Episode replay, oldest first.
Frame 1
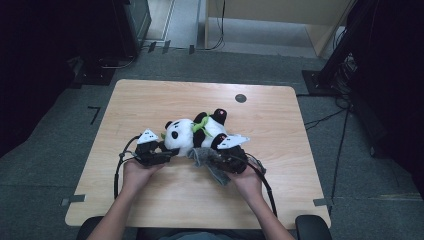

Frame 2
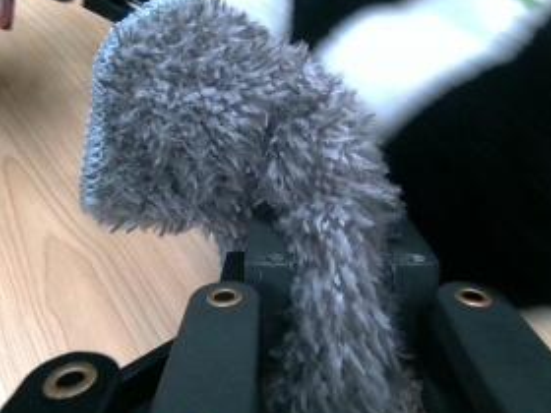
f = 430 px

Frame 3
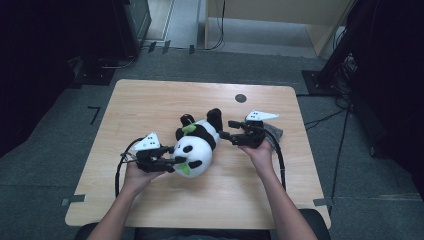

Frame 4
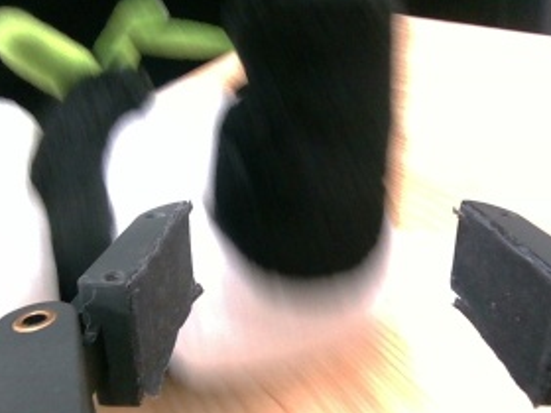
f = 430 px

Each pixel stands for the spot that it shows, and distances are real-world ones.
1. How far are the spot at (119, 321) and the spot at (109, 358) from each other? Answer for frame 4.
0.7 cm.
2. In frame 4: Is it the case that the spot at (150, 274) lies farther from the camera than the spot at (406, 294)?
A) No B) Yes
A
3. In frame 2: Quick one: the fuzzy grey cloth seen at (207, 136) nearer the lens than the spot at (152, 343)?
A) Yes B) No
A
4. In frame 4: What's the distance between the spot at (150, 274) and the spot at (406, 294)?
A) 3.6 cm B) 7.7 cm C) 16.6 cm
C
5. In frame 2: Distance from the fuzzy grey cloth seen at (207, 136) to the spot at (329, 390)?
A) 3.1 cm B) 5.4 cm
B
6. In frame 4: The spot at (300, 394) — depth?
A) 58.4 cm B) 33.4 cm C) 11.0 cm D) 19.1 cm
D
